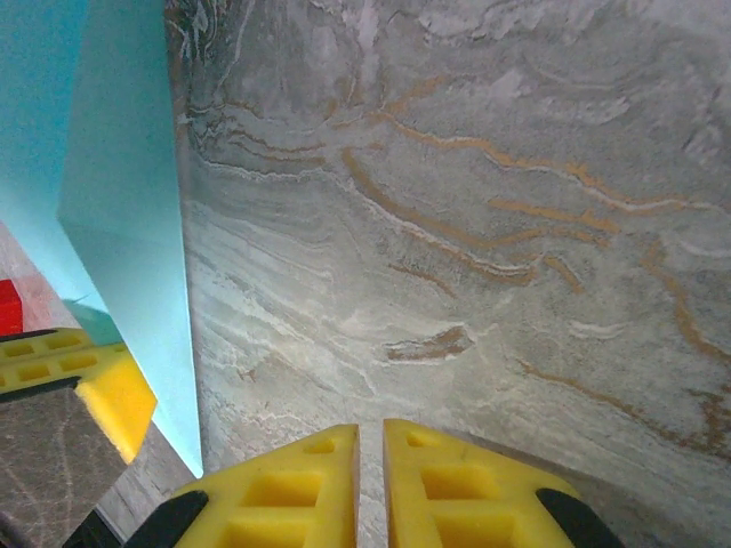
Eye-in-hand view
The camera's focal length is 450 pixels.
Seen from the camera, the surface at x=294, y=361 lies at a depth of 13.7 cm.
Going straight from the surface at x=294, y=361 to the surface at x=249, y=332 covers 2.3 cm.
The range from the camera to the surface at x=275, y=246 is 13.2 cm.
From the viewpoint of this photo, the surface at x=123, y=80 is 13.9 cm away.
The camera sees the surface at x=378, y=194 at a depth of 10.2 cm.
